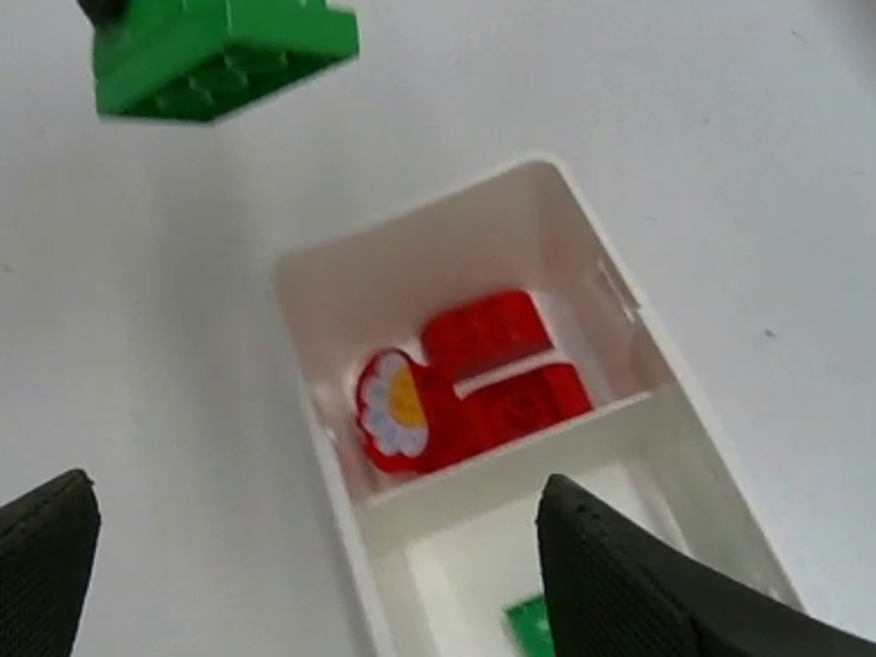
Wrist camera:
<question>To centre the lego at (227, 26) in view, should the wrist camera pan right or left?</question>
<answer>left</answer>
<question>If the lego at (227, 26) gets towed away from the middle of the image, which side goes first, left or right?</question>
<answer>left</answer>
